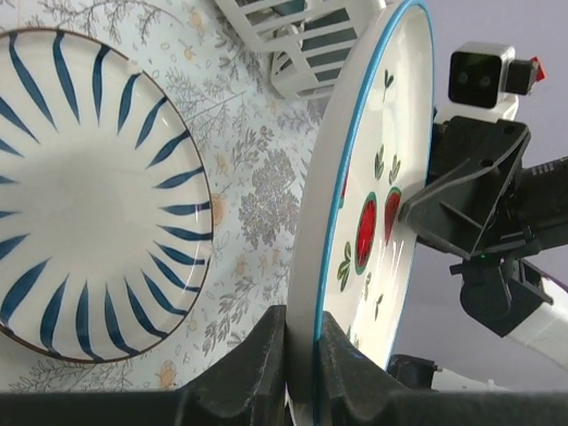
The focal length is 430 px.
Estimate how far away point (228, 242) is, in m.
0.413
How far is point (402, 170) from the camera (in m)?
0.248
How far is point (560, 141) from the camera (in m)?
0.593
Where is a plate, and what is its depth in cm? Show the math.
Position in the image: (89, 213)
Endpoints: (88, 38), (88, 361)
Apparent size = 361 - 38 = 323 px
True size: about 20.0 cm
Distance = focal length * true size / apparent size = 430 * 20.0 / 323 = 26.6 cm
